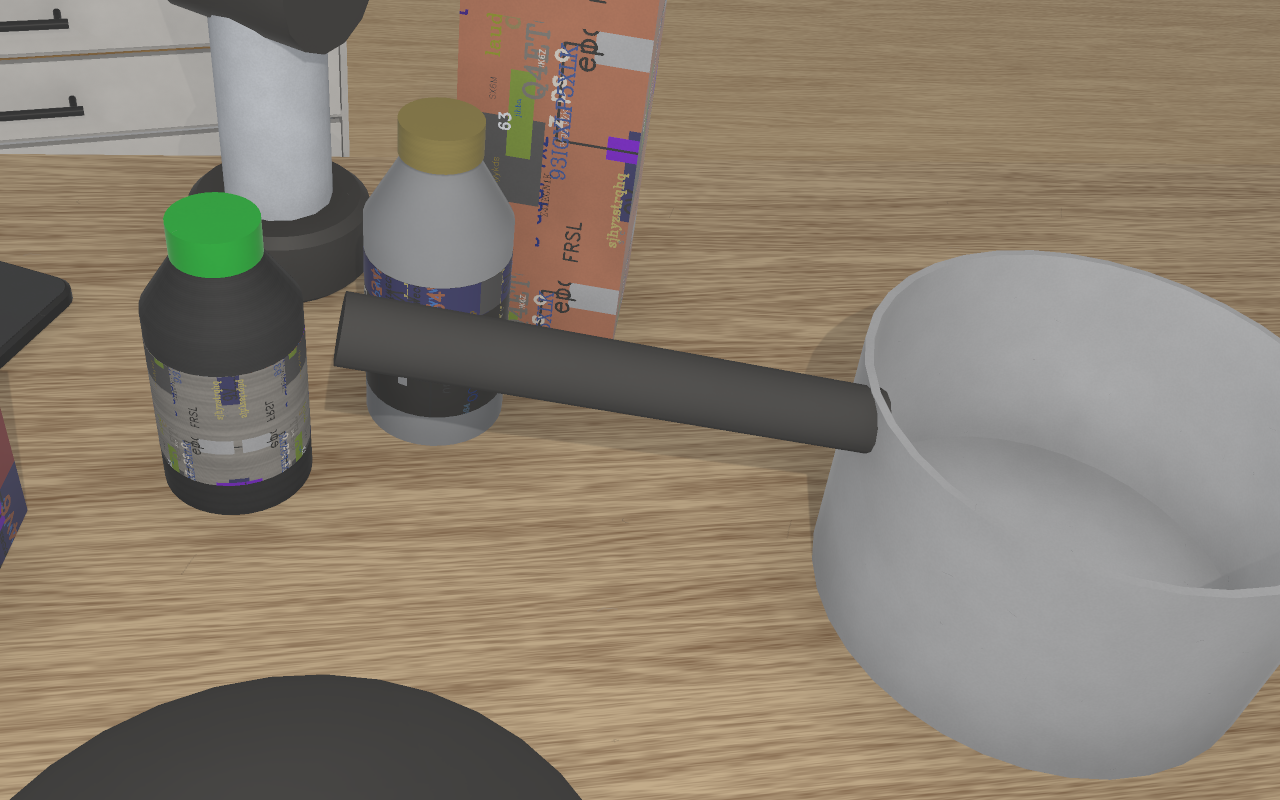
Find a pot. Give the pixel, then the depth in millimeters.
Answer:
(1031,431), 540 millimeters

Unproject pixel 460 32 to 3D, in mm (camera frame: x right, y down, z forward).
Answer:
(-65, -134, 470)

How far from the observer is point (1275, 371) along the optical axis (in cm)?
46.5

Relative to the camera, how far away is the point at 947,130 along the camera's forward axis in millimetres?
2259

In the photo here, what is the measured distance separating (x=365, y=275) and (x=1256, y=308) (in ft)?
1.478

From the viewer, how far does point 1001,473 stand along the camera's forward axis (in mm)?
528

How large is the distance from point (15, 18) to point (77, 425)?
1105 mm

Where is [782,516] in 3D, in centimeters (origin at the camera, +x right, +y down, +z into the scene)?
(5.5, 4.5, 50.0)

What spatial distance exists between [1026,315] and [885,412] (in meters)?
0.129

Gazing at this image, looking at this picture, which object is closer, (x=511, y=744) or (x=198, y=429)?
(x=511, y=744)

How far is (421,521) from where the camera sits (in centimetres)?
47.5

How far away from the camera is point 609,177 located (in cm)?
50.1

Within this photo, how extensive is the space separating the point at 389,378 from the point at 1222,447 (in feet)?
1.043

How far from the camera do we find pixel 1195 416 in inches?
19.62

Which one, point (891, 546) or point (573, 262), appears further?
point (573, 262)

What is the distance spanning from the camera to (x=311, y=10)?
0.481 metres

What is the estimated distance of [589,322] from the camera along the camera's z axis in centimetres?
54.8

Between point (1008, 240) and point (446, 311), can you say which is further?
point (1008, 240)
